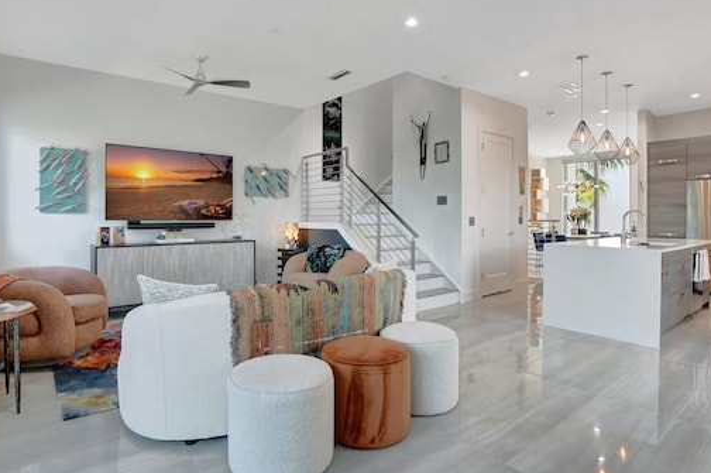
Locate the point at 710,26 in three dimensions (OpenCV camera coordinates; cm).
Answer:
(329, -195, 412)

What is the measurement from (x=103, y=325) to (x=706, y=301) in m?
6.93

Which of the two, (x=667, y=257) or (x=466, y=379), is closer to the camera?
(x=466, y=379)

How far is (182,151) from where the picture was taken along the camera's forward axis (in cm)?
609

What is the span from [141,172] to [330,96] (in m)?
2.90

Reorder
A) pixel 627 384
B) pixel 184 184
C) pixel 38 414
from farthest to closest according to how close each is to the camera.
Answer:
pixel 184 184 → pixel 627 384 → pixel 38 414

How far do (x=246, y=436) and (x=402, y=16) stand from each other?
3526mm

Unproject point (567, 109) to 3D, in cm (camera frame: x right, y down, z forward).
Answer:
(353, -213, 739)

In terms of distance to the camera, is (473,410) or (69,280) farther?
(69,280)

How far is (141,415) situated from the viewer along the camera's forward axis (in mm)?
2378

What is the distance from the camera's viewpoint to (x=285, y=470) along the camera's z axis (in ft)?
6.50

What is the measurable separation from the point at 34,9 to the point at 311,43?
2.47 meters

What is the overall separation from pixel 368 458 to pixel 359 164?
23.1ft

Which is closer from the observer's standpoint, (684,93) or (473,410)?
(473,410)

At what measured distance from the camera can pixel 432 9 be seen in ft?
12.3

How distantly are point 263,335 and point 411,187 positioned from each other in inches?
187

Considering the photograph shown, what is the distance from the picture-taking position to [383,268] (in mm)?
3379

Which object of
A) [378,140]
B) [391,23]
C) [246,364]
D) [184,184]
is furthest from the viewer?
[378,140]

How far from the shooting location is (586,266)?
15.3 ft

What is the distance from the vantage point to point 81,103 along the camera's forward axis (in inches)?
210

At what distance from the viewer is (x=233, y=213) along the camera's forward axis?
6.62 metres

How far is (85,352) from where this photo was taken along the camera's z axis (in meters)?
3.86

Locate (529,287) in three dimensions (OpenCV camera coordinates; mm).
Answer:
(2809, 810, 7246)
